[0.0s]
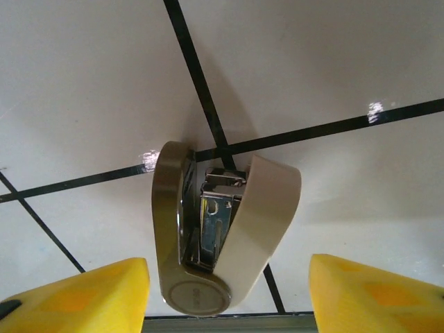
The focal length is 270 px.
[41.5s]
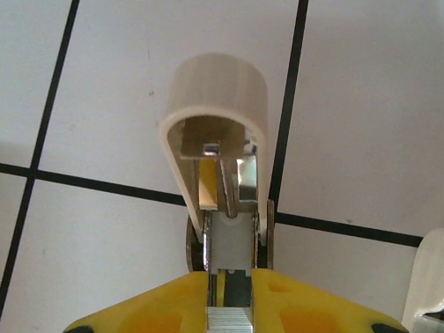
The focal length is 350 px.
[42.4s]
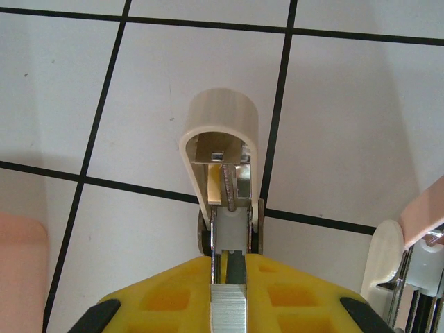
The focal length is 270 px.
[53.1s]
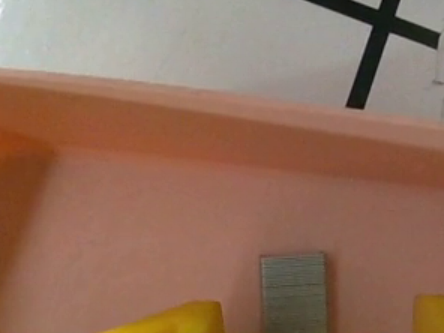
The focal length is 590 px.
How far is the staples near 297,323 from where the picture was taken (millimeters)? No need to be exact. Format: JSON {"result_mm": 117}
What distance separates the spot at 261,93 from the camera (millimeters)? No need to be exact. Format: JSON {"result_mm": 124}
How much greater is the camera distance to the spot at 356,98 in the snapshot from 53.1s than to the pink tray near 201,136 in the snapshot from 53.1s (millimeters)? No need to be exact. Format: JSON {"result_mm": 24}
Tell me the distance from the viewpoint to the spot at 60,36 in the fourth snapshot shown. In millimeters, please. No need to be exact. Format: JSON {"result_mm": 126}
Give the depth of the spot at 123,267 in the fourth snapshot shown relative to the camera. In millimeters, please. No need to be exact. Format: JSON {"result_mm": 121}
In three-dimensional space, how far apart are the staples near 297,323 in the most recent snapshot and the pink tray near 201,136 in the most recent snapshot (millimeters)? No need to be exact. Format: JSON {"result_mm": 43}
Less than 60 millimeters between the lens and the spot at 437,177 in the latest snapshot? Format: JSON {"result": false}
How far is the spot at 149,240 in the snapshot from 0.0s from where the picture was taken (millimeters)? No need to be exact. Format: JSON {"result_mm": 127}
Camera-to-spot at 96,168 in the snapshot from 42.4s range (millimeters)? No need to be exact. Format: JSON {"result_mm": 152}
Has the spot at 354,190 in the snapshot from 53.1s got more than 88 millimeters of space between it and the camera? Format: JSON {"result": true}
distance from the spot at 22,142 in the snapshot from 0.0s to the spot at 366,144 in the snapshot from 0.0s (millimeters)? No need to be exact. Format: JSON {"result_mm": 126}
